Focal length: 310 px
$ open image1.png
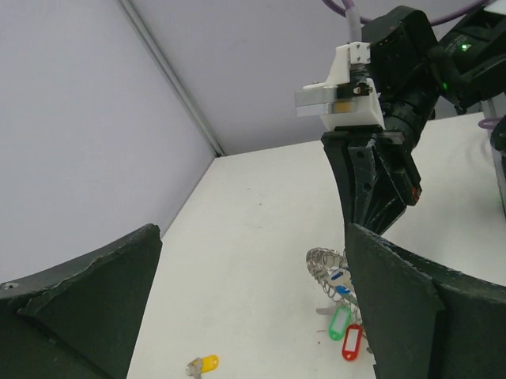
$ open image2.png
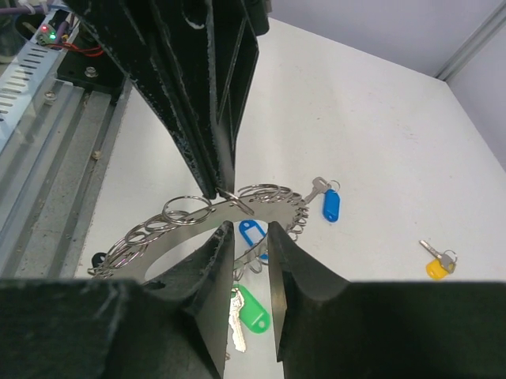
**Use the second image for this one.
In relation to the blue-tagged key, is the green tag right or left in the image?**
Left

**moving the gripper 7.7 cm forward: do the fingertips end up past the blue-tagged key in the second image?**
No

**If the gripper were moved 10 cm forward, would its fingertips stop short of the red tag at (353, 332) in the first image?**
No

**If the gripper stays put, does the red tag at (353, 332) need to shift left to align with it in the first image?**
Yes

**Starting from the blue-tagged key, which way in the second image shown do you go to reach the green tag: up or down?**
Down

